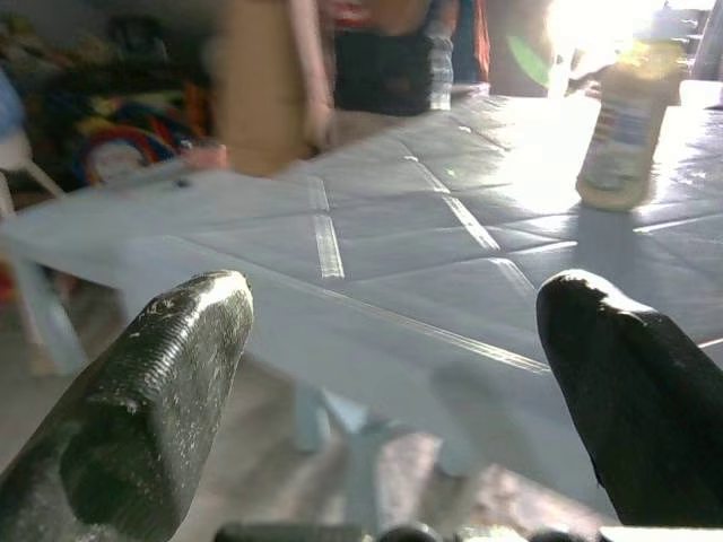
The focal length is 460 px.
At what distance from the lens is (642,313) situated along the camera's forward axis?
0.244 feet

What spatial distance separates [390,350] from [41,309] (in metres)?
1.259

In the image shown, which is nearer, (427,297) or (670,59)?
(427,297)

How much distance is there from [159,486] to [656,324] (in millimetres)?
78

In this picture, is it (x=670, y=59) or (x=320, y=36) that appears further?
(x=320, y=36)

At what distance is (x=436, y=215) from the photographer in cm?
36.1

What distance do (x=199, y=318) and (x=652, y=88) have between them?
36.9cm

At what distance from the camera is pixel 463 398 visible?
0.201 m

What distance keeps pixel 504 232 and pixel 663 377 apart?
0.276 meters

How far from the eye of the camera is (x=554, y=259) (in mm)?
295

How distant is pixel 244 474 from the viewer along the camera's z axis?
971mm

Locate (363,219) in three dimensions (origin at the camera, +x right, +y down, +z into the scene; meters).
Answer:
(-0.002, -0.038, 0.354)

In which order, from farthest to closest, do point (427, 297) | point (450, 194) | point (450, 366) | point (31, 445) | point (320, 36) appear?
point (320, 36)
point (450, 194)
point (427, 297)
point (450, 366)
point (31, 445)

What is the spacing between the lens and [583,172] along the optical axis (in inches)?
15.11

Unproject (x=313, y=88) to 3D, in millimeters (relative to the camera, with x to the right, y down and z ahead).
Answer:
(-117, -410, 1042)

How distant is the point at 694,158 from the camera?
0.506 meters

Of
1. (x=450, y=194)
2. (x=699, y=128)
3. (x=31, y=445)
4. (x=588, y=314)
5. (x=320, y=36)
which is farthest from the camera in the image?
(x=320, y=36)

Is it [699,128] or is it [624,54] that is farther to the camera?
[699,128]

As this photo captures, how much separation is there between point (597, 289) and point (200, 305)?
71 mm

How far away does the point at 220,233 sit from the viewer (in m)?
0.329

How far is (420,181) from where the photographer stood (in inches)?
17.22

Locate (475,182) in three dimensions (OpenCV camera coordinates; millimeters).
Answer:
(103, -82, 433)

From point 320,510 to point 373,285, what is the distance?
30.96 inches
